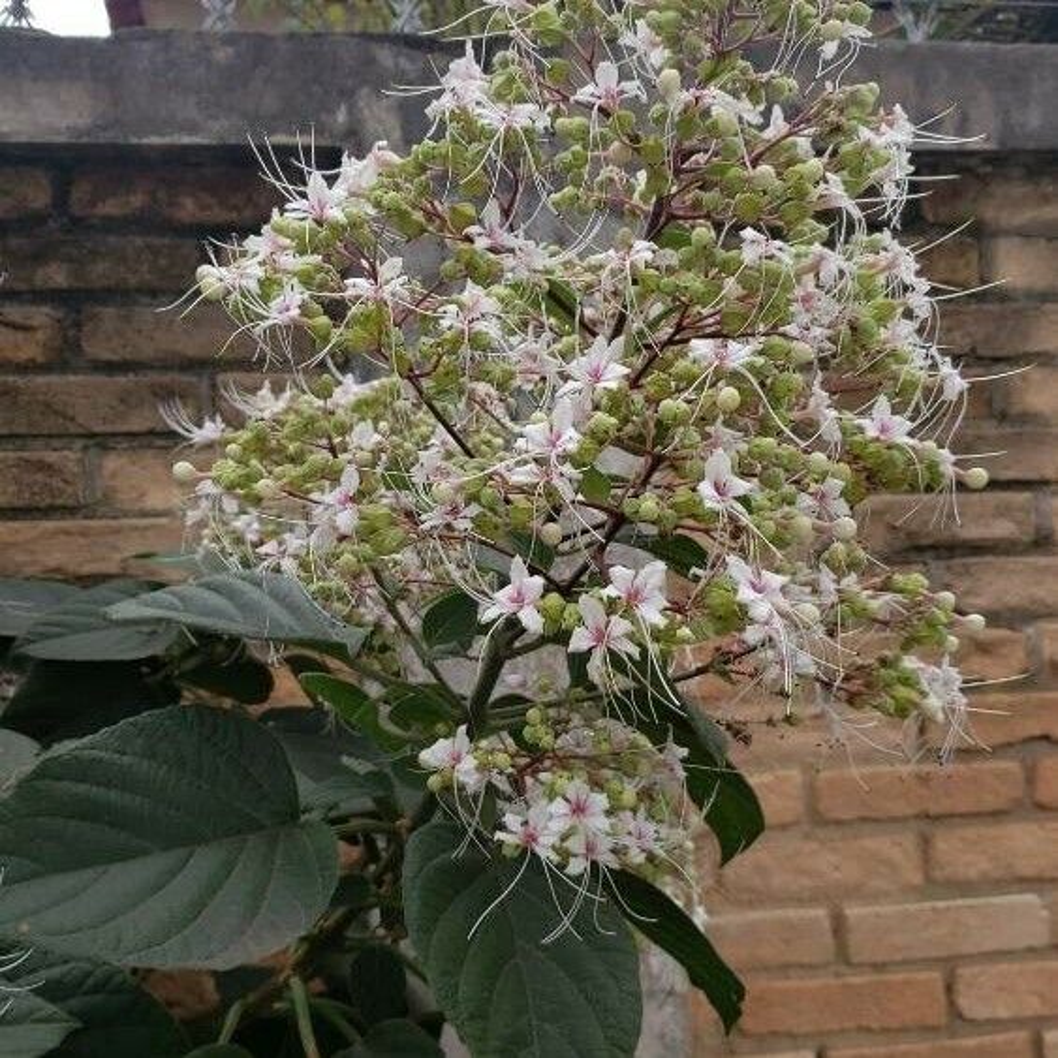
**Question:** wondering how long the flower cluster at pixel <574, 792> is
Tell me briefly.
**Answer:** around 0.17 meters

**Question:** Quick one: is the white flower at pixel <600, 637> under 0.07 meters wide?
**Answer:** yes

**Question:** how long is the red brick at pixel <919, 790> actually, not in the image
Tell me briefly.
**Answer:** 0.21 meters end to end.

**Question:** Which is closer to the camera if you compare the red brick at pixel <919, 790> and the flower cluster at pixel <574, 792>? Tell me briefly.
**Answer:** The flower cluster is closer to the camera.

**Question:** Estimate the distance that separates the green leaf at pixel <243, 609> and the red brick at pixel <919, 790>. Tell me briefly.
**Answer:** 1.01 meters or so.

